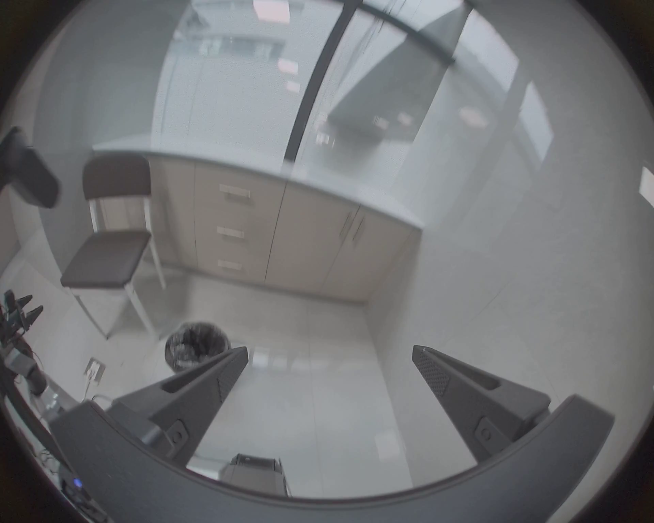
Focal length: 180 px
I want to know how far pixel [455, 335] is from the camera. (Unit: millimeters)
About 621 mm.
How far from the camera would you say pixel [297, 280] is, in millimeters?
About 1110 mm.
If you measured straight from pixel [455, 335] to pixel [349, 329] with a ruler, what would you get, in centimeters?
About 72.6 cm.
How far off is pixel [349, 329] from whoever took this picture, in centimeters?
About 121.1 cm.
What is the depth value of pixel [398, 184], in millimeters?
About 1234 mm.
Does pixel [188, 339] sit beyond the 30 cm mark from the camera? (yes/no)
Yes.
